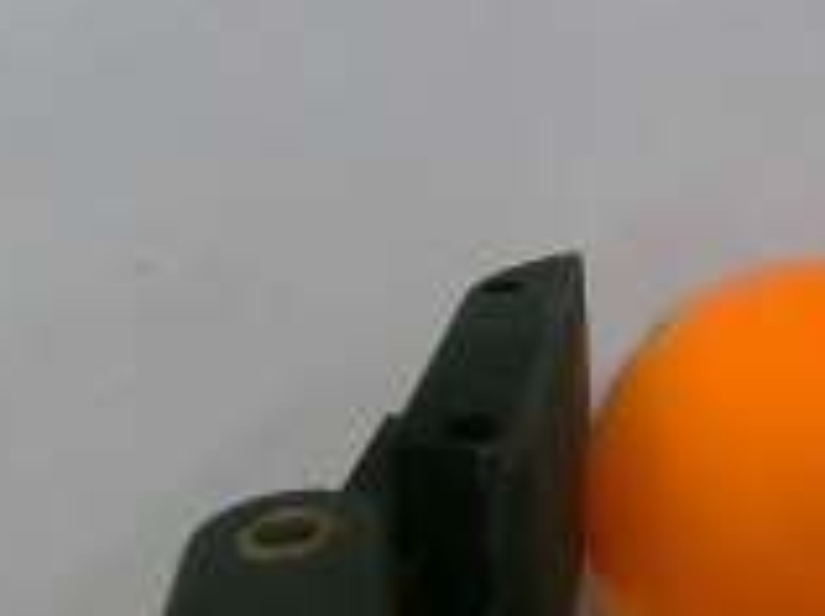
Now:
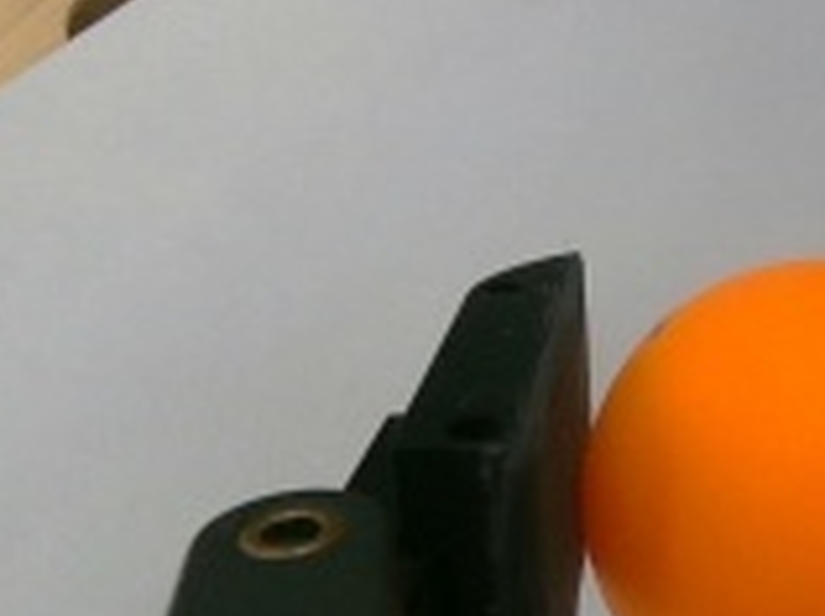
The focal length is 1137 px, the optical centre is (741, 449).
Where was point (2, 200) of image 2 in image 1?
out of view
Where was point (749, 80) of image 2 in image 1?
out of view
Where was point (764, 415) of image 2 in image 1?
moved
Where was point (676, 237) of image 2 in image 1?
out of view
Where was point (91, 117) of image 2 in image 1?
out of view
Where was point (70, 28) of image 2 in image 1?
out of view
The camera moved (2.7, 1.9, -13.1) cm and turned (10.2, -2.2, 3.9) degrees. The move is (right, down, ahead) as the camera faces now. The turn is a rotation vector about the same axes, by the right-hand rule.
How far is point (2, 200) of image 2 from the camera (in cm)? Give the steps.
Match in image 1: out of view, so can't triangulate
Depth by eye ~ 27.6 cm
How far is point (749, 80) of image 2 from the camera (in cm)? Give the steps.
Match in image 1: out of view, so can't triangulate
Depth by eye ~ 31.6 cm
